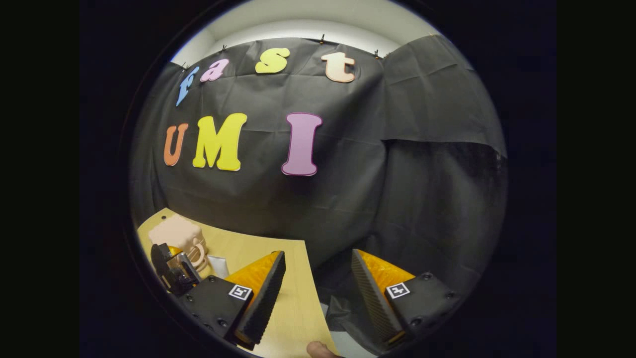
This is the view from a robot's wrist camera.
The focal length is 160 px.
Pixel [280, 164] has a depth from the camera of 78.0 cm.
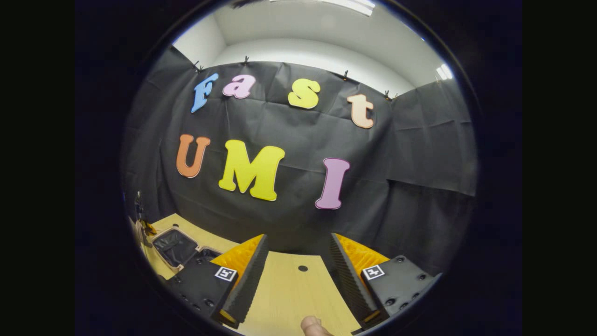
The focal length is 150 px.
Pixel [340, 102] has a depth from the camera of 87.0 cm.
